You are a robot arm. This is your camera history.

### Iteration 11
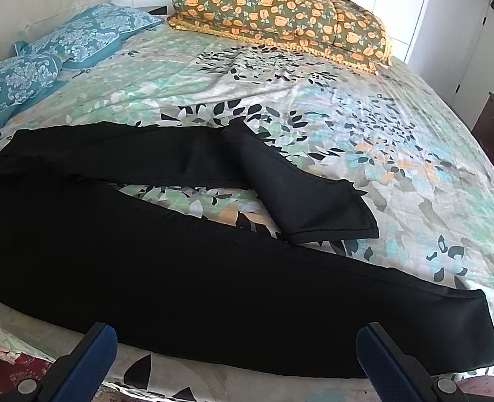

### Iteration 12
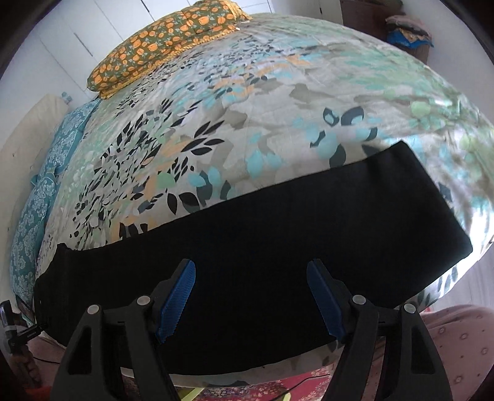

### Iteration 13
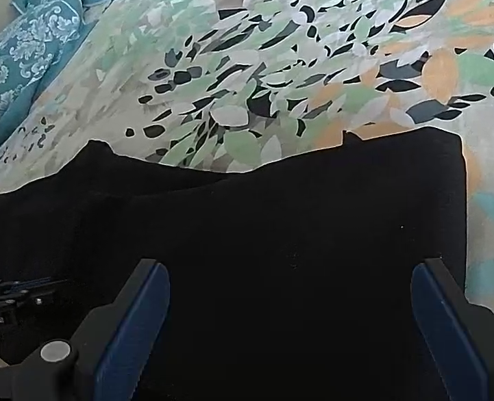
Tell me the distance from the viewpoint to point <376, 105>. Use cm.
27.9 cm
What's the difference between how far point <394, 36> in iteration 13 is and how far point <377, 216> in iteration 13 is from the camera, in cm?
10.8 cm
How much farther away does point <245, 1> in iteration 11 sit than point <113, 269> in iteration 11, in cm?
64.3 cm
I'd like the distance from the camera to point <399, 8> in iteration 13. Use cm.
32.9 cm
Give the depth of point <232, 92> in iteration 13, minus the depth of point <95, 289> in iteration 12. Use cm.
18.9 cm
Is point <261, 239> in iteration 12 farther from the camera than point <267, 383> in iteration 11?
no
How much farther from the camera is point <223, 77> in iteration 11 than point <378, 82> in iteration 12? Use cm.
54.2 cm
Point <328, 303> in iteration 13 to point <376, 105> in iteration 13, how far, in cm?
15.0 cm
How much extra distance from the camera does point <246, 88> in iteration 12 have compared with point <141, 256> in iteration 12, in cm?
11.2 cm
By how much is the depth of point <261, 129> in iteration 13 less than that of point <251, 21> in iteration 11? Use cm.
66.1 cm
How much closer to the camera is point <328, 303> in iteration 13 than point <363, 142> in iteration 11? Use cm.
39.7 cm
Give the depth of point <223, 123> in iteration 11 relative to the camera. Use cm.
59.4 cm
